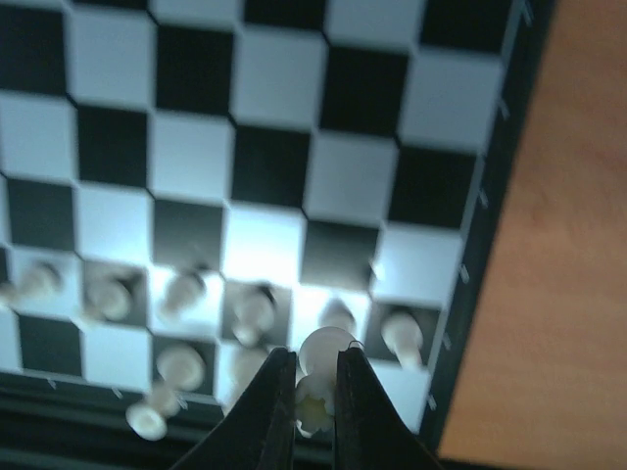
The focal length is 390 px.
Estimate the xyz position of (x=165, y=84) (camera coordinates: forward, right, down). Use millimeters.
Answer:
(143, -56, -56)

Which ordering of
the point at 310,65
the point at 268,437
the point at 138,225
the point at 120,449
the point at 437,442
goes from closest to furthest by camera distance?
the point at 268,437 < the point at 310,65 < the point at 138,225 < the point at 437,442 < the point at 120,449

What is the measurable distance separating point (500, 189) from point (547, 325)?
78 millimetres

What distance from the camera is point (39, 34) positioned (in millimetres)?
141

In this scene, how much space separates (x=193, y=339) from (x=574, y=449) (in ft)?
0.661

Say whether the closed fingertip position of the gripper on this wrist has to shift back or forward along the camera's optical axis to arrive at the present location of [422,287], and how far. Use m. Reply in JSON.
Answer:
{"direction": "forward", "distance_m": 0.064}

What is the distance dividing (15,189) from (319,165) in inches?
5.01

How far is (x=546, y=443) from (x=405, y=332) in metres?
0.114

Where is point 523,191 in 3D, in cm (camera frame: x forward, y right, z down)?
(16.3, 8.9, -1.8)

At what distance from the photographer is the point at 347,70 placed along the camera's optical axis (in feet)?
0.454

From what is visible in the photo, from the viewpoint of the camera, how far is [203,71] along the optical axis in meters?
0.141

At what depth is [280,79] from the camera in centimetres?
14.1

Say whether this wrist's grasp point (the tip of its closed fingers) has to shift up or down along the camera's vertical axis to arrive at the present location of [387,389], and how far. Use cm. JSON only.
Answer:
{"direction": "down", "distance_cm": 3.7}

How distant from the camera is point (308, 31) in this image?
13.6cm

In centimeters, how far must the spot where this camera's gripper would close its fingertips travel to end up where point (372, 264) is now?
7.0

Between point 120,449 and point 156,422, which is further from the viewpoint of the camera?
point 120,449

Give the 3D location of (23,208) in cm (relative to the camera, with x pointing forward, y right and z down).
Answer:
(16.0, -12.3, -1.1)

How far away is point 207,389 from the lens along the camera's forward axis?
17.9cm

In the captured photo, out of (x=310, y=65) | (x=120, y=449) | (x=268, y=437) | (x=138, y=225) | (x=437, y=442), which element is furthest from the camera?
(x=120, y=449)

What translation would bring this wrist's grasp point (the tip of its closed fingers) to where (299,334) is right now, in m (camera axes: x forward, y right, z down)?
(0.073, -0.008, 0.010)

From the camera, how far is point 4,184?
0.158m

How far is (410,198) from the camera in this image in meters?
0.150

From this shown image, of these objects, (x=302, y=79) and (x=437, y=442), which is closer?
(x=302, y=79)

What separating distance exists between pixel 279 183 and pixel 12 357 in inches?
6.09

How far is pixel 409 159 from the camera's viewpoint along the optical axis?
0.146 meters

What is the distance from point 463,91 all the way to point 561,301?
108mm

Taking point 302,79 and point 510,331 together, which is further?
point 510,331
